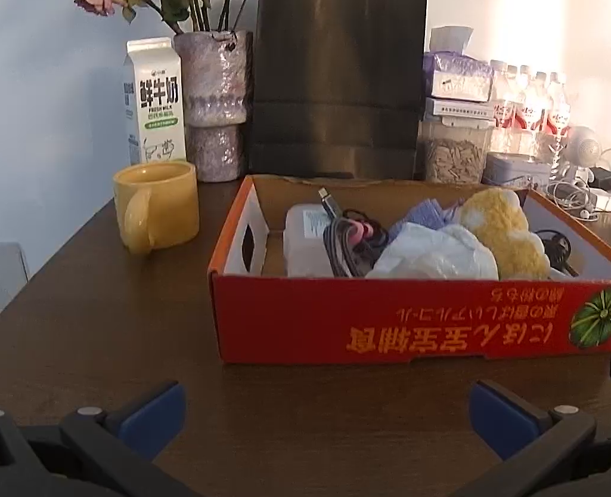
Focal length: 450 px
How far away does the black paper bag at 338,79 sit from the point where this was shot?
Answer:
Close to 64.6 cm.
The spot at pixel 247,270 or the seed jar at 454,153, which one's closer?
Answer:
The spot at pixel 247,270.
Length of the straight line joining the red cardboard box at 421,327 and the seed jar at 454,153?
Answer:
Around 47.1 cm, point to point.
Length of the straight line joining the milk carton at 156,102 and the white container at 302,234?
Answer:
Somewhere around 37.9 cm.
